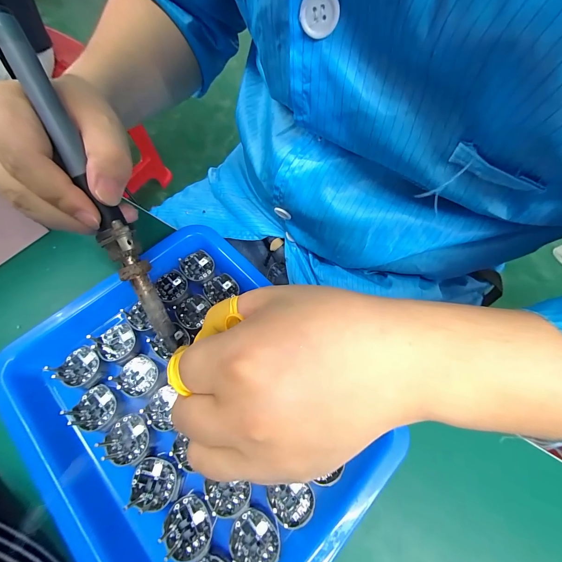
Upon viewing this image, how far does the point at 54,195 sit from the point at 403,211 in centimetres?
23.5

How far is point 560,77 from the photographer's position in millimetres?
99

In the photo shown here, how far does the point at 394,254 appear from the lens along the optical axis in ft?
0.804

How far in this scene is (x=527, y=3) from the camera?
0.095 metres

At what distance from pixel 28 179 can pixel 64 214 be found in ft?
0.076

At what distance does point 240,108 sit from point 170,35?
0.312 ft

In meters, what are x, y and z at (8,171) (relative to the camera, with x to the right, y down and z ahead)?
(-0.143, -0.058, 0.144)

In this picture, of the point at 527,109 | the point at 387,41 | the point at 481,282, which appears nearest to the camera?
the point at 527,109

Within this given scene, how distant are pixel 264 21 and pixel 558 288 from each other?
4.426ft

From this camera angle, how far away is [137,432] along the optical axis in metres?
0.177

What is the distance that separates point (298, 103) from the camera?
0.611 feet

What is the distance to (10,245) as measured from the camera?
21.8cm

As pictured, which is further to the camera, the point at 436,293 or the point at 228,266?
the point at 436,293

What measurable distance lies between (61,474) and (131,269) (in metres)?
0.124

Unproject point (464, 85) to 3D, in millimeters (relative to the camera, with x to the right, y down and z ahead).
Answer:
(84, -90, 131)

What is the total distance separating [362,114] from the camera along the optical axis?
16.8 centimetres

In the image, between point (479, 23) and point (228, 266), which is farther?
point (228, 266)

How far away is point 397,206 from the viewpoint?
0.754ft

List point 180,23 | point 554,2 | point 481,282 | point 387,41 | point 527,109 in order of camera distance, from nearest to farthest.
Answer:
point 554,2 → point 527,109 → point 387,41 → point 180,23 → point 481,282

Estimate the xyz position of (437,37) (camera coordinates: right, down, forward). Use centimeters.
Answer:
(6.6, -10.2, 11.9)

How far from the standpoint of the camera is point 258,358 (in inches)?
4.30

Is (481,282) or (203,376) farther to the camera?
(481,282)

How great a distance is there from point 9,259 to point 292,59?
26.7cm
